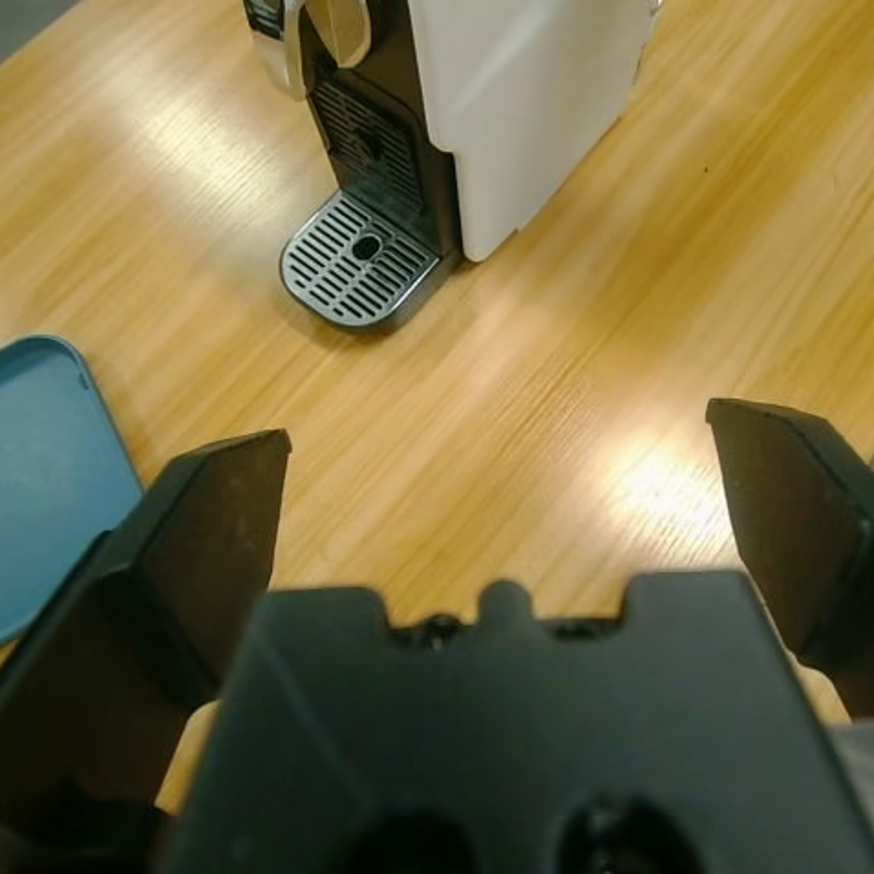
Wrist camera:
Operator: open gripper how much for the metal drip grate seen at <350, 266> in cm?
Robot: ~8.1 centimetres
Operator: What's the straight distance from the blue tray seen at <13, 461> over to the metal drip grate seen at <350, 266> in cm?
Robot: ~23.5 centimetres
